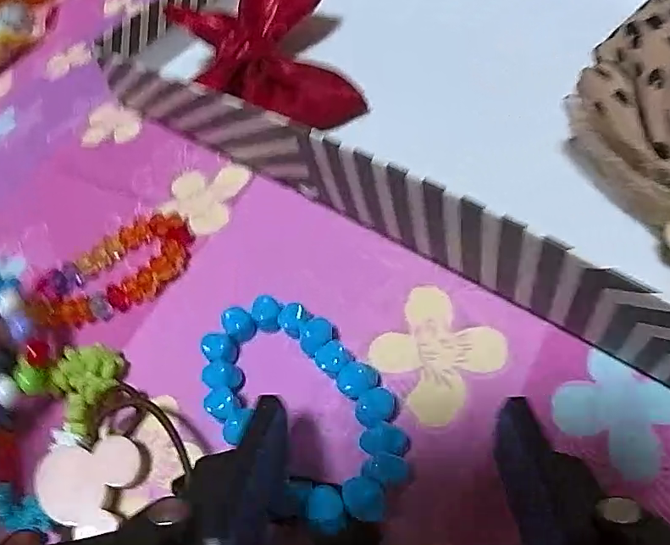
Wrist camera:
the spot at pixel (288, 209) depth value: 18.3 cm
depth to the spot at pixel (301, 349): 15.1 cm
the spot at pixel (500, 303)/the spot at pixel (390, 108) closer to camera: The spot at pixel (500, 303)
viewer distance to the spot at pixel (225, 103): 16.4 cm
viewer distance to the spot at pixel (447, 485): 12.1 cm
